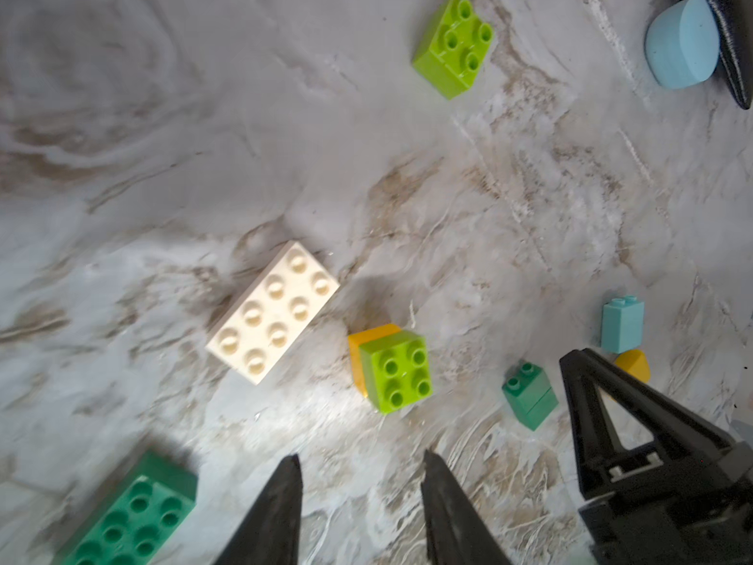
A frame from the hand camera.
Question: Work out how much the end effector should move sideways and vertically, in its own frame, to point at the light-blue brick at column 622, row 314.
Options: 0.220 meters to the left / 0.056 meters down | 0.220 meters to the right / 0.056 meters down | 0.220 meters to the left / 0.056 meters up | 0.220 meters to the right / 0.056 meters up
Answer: 0.220 meters to the right / 0.056 meters down

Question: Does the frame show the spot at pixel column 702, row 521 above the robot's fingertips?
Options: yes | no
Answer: no

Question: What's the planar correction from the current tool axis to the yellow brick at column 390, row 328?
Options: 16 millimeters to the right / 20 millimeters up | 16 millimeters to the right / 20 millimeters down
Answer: 16 millimeters to the right / 20 millimeters down

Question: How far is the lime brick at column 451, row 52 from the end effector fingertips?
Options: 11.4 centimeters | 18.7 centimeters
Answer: 18.7 centimeters

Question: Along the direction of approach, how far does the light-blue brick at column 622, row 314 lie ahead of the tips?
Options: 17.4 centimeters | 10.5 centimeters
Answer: 17.4 centimeters

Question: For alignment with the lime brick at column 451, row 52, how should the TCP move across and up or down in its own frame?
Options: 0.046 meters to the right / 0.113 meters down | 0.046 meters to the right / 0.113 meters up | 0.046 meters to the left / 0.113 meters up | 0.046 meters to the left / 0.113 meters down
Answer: 0.046 meters to the right / 0.113 meters up

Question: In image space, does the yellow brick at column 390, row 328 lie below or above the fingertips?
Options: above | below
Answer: above

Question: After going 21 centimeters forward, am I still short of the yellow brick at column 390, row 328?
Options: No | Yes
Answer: No

